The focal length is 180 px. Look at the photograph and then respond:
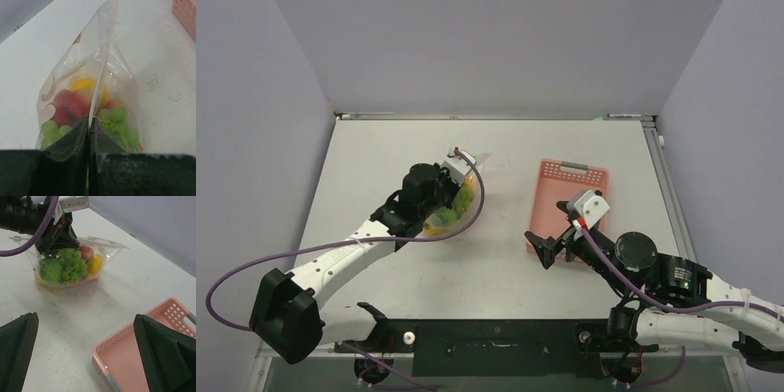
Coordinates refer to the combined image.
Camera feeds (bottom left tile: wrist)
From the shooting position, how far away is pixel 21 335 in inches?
4.31

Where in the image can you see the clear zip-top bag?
[69, 261]

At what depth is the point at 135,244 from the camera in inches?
29.92

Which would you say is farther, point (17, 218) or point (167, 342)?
point (17, 218)

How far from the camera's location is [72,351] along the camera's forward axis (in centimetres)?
46.2

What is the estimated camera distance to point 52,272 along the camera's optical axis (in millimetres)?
434

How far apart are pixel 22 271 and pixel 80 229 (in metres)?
0.319

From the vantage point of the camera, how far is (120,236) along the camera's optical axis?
771mm

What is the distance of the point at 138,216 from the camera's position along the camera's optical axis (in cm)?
75.8

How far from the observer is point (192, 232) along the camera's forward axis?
648 mm

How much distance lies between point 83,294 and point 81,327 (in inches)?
4.43

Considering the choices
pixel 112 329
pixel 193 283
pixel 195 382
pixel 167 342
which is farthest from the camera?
pixel 193 283

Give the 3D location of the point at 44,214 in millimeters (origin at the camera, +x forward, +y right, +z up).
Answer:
(289, -90, 132)

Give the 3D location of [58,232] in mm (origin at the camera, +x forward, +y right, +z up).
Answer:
(314, -70, 111)

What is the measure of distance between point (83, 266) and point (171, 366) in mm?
392

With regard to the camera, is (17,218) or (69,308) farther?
(69,308)

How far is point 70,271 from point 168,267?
437mm

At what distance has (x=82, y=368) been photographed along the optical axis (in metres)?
0.441
